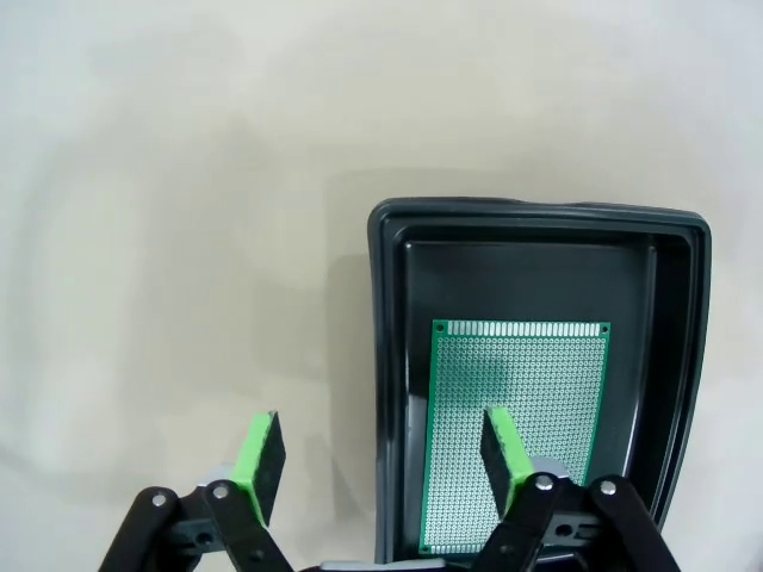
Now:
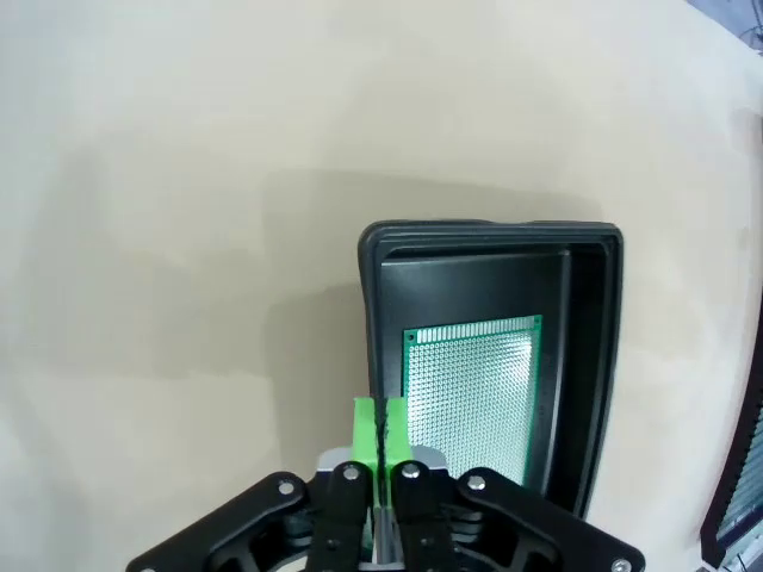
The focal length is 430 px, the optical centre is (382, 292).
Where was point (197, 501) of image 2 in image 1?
[142, 470]
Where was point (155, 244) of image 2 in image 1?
[109, 229]
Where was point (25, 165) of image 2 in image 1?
[26, 164]
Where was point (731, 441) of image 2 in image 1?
out of view
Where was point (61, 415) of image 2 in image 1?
[43, 374]
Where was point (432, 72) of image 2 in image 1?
[365, 39]
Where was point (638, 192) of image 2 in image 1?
[660, 165]
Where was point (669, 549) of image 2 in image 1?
out of view
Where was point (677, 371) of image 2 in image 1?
[726, 405]
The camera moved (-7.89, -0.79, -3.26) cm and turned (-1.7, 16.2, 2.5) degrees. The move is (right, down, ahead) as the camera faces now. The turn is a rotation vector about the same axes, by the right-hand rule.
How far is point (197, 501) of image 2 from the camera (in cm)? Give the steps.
Same point in image 1: (142, 470)
Lens distortion: too large to triangulate
Estimated depth: about 18.2 cm
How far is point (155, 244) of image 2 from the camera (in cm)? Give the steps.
Same point in image 1: (109, 229)
Lens distortion: too large to triangulate
Estimated depth: about 16.2 cm
